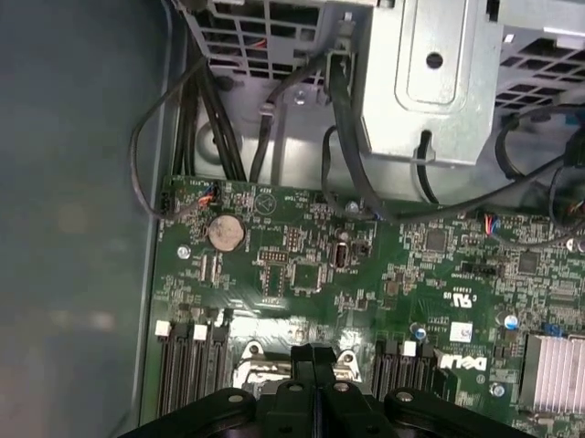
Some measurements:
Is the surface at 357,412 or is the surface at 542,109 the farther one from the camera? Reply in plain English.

Measured from the camera, the farther of the surface at 357,412 and the surface at 542,109 is the surface at 542,109.

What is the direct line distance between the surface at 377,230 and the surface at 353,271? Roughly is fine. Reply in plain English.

As the crow flies, the surface at 377,230 to the surface at 353,271 is 1 in.

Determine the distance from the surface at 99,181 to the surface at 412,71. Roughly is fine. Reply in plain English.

A straight line from the surface at 99,181 to the surface at 412,71 would be 5 in long.

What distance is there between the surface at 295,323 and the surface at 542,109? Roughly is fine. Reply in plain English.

In the real scene, the surface at 295,323 and the surface at 542,109 are separated by 7 in, point to point.

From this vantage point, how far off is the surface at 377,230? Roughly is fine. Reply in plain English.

The z-distance from the camera to the surface at 377,230 is 9 in.

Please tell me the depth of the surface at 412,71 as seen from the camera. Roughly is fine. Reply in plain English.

The camera's distance to the surface at 412,71 comes out to 5 in.

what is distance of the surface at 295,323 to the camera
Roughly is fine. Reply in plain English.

The depth at the surface at 295,323 is 9 in.

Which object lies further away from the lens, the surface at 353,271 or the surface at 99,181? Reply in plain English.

Of the pair the surface at 353,271 and the surface at 99,181, the one farther out is the surface at 353,271.

